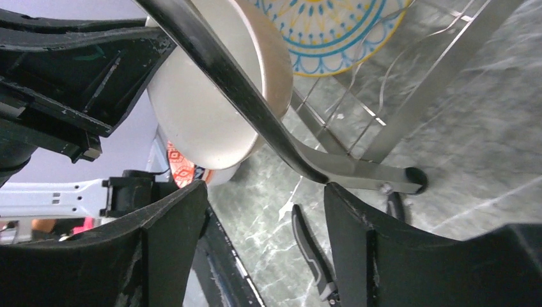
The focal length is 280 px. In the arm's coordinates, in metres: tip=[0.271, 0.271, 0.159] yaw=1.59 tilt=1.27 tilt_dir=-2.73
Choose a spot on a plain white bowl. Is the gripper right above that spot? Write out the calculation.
Plain white bowl: pixel (209, 132)
Going straight down, the gripper lands at: (396, 196)
Error right in the image ~ -0.048 m
Error up in the image ~ 0.039 m
Image right, in the arm's axes = (cos(yaw), sin(yaw)) = (cos(1.59), sin(1.59)) = (-0.019, 1.000)
Image up, in the arm's axes = (-sin(yaw), cos(yaw)) = (-1.000, -0.019)
Move = error right * image right + error up * image up = -0.048 * (-0.019, 1.000) + 0.039 * (-1.000, -0.019) = (-0.038, -0.049) m
New position = tip + move = (0.271, 0.271) + (-0.038, -0.049) = (0.233, 0.222) m
Distance to move = sqrt((-0.038)**2 + (-0.049)**2) = 0.062 m
Lined up (within 0.02 m)? 0.062 >= 0.02, so no
